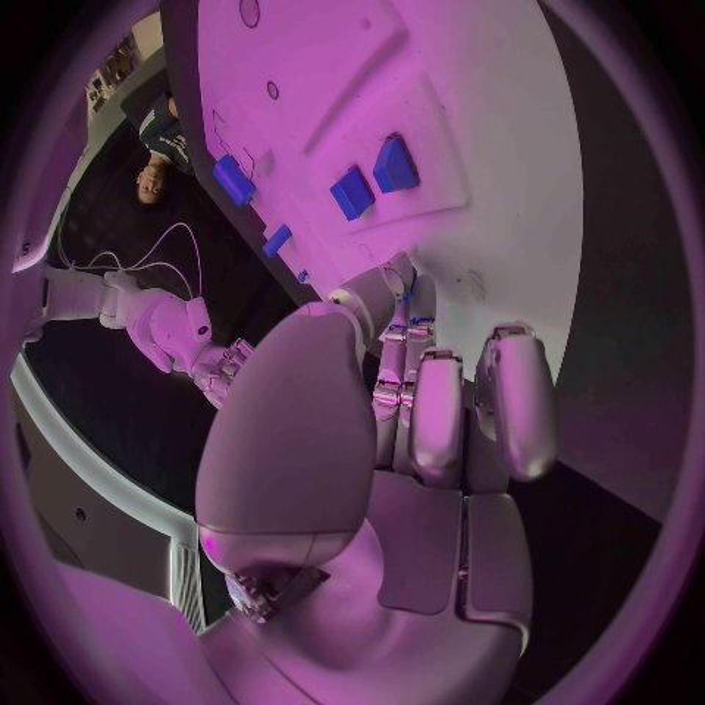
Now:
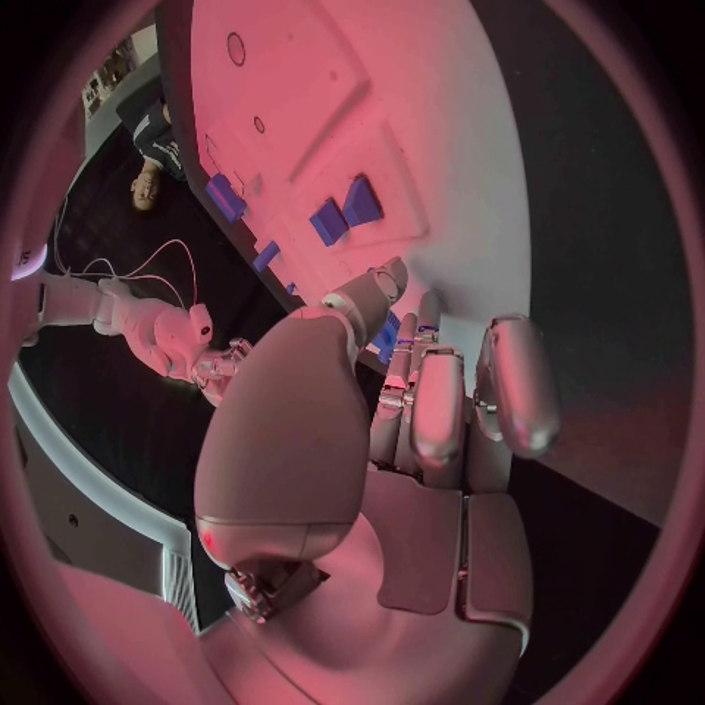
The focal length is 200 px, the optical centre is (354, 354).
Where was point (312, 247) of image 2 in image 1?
[327, 228]
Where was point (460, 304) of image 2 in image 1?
[499, 290]
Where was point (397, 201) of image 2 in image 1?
[436, 166]
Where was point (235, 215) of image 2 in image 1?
[244, 199]
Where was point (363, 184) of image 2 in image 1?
[397, 144]
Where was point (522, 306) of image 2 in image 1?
[568, 293]
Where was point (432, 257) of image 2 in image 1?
[471, 235]
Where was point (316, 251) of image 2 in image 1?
[332, 233]
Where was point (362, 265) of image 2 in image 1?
[385, 245]
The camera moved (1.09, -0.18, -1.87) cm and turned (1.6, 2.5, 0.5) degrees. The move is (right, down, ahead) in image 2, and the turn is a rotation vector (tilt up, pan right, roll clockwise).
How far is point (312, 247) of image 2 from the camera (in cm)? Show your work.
Same point in image 1: (327, 228)
Lens distortion: too large to triangulate
Estimated depth ~ 20.8 cm
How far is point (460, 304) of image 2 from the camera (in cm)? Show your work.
Same point in image 1: (499, 290)
Lens distortion: too large to triangulate
Estimated depth ~ 12.4 cm
